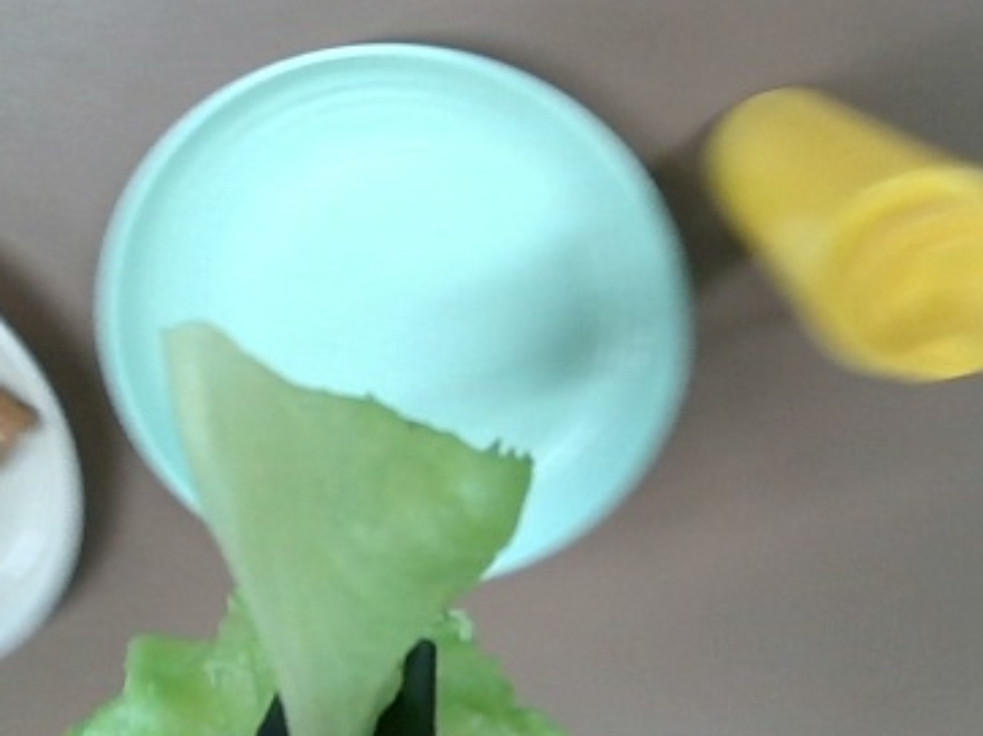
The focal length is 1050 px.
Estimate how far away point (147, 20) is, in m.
0.35
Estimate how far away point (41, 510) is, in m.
0.40
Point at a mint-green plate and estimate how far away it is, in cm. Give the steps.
Pixel: (407, 223)
Edge pixels: (109, 232), (688, 360)
Apparent span = √((688 - 109)² + (360 - 232)²) = 593 px
Physical span ≈ 19.9 cm
Distance = focal length × physical span / apparent span = 1050 × 19.9 / 593 = 35.2 cm
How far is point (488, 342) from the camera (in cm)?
37.8
